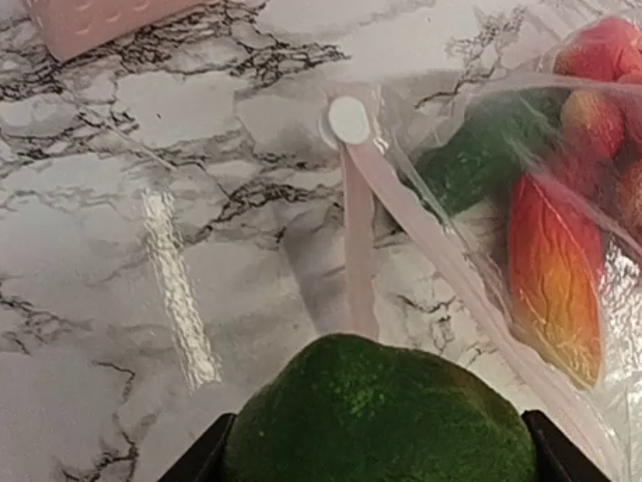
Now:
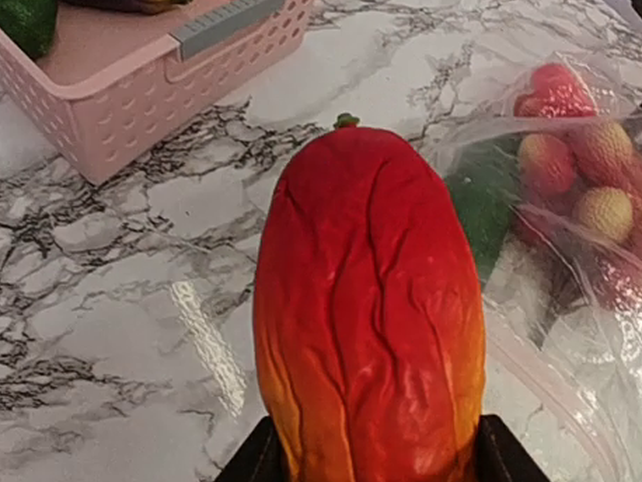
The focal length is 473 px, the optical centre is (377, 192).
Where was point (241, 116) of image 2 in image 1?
[252, 18]
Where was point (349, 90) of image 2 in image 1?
[383, 20]
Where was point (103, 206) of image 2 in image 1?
[61, 88]
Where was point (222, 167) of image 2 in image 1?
[214, 71]
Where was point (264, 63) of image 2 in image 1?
out of view
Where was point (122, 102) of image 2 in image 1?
out of view
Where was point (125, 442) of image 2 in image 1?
[22, 386]
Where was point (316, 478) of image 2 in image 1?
moved
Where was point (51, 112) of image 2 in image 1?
out of view
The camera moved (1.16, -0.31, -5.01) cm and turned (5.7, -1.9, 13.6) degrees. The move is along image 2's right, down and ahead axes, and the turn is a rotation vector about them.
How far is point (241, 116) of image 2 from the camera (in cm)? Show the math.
Match in image 1: (252, 18)
Lens distortion: too large to triangulate
Depth ≈ 29.8 cm
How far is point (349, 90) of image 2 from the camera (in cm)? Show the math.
Match in image 1: (383, 20)
Lens distortion: too large to triangulate
Depth ≈ 34.1 cm
